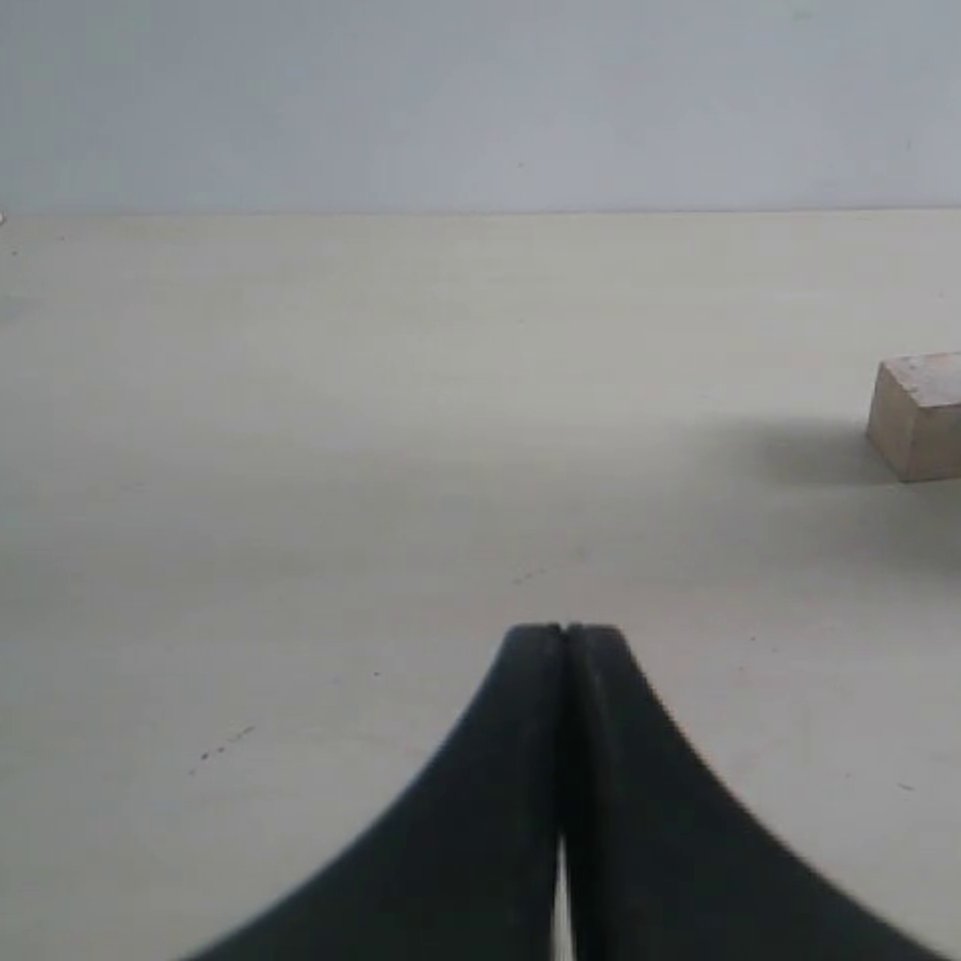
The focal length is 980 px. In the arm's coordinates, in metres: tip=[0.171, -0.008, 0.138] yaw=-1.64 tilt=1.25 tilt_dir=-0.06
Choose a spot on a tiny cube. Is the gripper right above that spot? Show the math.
Tiny cube: pixel (937, 415)
Where the gripper would land: below the picture
Error right in the picture ~ 0.149 m
Error up in the picture ~ 0.252 m
Picture right, in the arm's axes = (cos(yaw), sin(yaw)) = (cos(-1.64), sin(-1.64)) = (-0.069, -0.998)
Picture up, in the arm's axes = (-sin(yaw), cos(yaw)) = (0.998, -0.069)
Move = error right * picture right + error up * picture up = 0.149 * (-0.069, -0.998) + 0.252 * (0.998, -0.069) = (0.241, -0.166) m
Goal = tip + move = (0.171, -0.008) + (0.241, -0.166) = (0.412, -0.174) m
Distance to move = sqrt(0.241**2 + (-0.166)**2) = 0.293 m
Lined up (within 0.02 m)? 0.293 >= 0.02, so no
